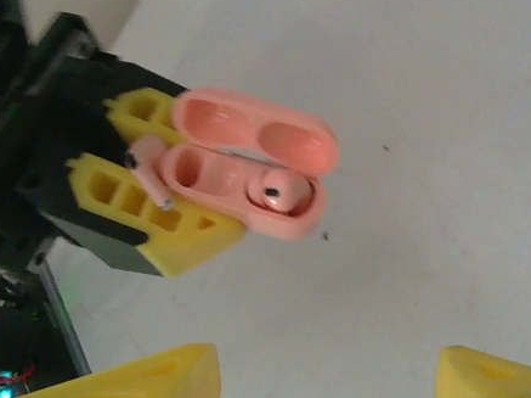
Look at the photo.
If the photo were rotated a quarter turn counterclockwise, would the earbud at (143, 156) end up nearer the bottom or top?
Answer:
Bottom.
With pixel x growing to the right, is the earbud at (143, 156)'s x-coordinate smaller or larger than the gripper's in the camera image?
Answer:
Smaller.
